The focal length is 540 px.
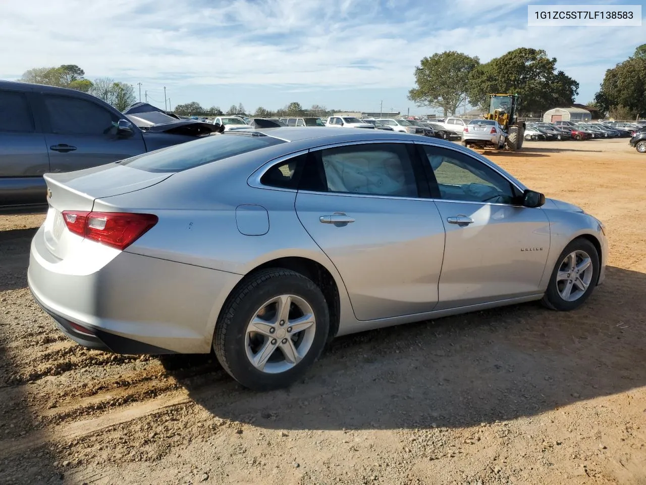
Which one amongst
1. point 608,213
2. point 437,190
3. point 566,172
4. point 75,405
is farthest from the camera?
point 566,172

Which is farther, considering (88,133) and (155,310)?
(88,133)

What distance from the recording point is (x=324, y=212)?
3336 millimetres

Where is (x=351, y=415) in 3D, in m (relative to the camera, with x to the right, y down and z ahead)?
(0.16, 0.98, 3.08)

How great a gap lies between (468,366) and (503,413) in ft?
1.97

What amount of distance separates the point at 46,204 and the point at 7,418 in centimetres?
403

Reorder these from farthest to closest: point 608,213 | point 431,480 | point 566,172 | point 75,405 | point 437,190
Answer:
1. point 566,172
2. point 608,213
3. point 437,190
4. point 75,405
5. point 431,480

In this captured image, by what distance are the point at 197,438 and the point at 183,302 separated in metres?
0.71

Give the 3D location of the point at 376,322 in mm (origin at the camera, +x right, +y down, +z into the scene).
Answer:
(369, 548, 3707)

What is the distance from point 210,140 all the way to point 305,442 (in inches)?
88.7

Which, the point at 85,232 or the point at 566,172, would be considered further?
the point at 566,172

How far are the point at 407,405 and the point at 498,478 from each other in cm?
72

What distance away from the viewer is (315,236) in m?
3.24

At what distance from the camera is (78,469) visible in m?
2.53

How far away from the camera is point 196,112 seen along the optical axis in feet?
241

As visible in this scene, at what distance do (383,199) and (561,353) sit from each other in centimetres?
179

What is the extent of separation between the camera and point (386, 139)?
3.88 meters

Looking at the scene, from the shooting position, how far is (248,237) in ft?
9.85

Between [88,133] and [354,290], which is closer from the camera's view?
[354,290]

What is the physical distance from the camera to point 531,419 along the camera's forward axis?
3.11 m

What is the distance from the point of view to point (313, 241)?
322 centimetres

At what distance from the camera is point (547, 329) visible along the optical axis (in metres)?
4.45

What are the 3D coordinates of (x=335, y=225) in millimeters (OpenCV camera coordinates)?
(80, -108, 3350)
